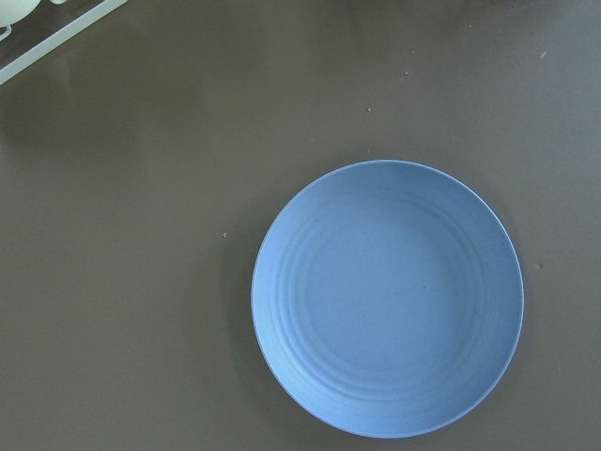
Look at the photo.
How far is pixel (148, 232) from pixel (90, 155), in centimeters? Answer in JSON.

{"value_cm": 8.4}

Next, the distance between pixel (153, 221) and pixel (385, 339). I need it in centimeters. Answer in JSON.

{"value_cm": 22.4}

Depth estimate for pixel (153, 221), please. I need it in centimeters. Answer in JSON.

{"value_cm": 37.7}

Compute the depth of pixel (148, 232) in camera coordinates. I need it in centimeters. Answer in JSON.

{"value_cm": 37.6}

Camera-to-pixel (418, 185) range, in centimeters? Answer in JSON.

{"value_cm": 37.7}

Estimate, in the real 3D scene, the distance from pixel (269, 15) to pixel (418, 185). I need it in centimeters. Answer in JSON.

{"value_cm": 20.4}

